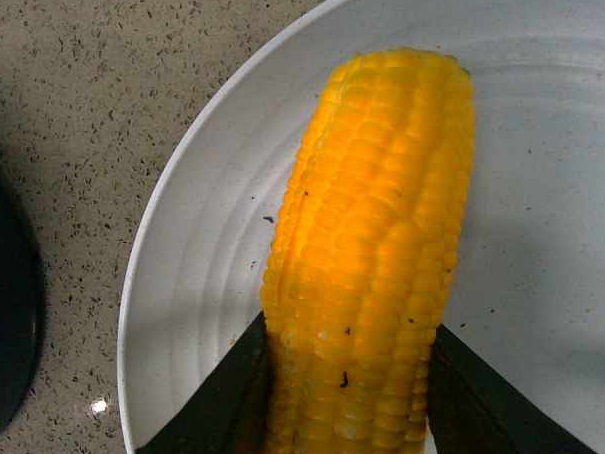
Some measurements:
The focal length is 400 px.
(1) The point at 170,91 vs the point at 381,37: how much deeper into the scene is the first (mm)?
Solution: 42
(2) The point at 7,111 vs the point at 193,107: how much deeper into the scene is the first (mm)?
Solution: 24
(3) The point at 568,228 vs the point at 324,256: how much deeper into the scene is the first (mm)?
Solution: 28
